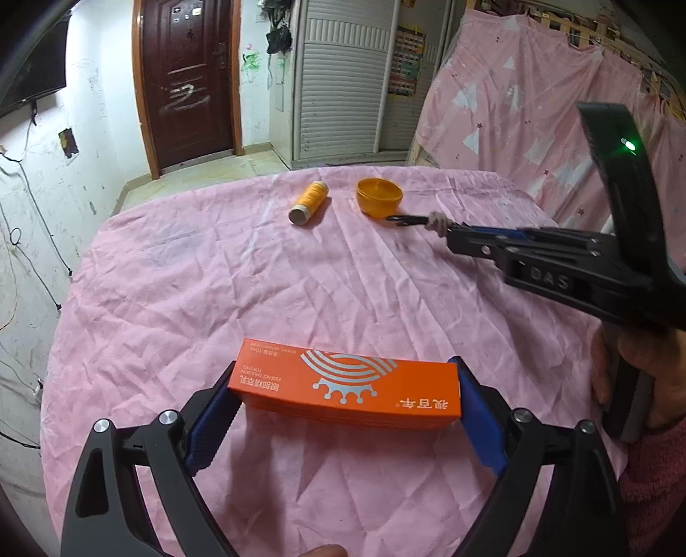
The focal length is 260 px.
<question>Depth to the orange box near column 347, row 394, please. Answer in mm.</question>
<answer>91 mm.</answer>
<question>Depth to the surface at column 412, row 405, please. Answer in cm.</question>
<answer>8.9 cm.</answer>
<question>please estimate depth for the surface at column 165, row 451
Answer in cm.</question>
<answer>5.1 cm.</answer>
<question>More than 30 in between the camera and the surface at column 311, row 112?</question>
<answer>Yes.</answer>
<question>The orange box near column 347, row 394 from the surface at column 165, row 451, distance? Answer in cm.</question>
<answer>6.6 cm.</answer>
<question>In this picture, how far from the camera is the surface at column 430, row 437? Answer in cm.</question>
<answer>11.0 cm.</answer>
